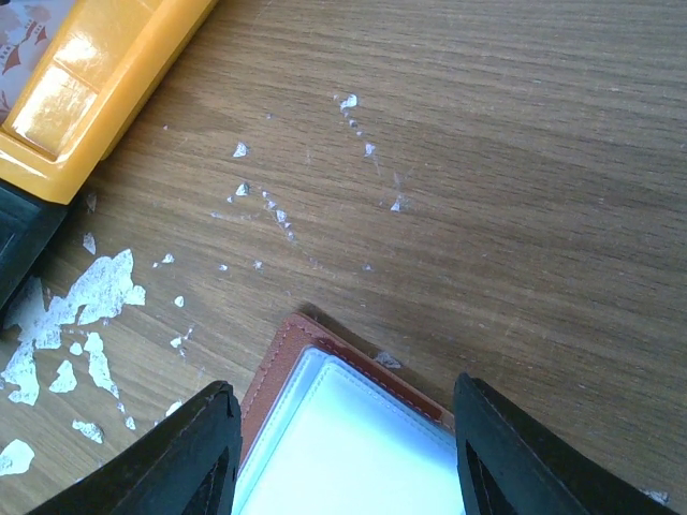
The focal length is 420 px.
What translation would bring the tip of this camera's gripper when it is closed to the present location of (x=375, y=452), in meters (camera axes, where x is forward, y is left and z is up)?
(0.025, -0.008, -0.023)

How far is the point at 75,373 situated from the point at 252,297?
100 millimetres

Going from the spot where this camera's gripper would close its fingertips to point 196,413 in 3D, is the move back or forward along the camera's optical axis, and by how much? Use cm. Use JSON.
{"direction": "back", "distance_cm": 2.0}

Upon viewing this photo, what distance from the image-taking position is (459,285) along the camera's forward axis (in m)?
0.124

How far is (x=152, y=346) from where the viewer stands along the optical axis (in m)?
0.168

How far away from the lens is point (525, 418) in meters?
0.072

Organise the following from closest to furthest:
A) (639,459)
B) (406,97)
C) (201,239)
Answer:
(639,459) → (406,97) → (201,239)

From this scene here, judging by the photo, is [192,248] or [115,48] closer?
[115,48]

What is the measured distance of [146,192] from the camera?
175 millimetres

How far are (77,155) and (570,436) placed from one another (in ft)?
0.582

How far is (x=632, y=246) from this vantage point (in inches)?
4.25

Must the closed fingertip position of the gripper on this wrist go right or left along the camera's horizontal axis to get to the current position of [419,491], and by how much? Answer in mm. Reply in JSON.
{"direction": "right", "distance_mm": 20}

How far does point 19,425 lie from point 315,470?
0.162m

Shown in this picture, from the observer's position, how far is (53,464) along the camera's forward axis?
187 millimetres

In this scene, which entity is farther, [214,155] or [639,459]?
[214,155]

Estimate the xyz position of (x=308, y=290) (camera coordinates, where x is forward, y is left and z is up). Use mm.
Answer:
(143, 12, -11)

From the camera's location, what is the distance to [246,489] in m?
0.136

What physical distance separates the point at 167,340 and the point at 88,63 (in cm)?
10.1

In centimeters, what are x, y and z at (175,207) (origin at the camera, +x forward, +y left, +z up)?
(16.8, 6.8, 2.1)

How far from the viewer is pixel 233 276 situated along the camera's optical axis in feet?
0.510

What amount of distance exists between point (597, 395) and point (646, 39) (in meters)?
0.095

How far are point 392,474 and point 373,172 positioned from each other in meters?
0.091

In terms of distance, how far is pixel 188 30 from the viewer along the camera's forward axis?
0.463 feet

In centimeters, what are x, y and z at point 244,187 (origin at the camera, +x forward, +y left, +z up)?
(15.6, 3.8, 2.7)

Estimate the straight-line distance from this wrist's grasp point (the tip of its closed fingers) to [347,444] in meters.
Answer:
0.036

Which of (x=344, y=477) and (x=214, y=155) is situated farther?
(x=214, y=155)

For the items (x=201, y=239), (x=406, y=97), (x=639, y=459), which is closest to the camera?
(x=639, y=459)
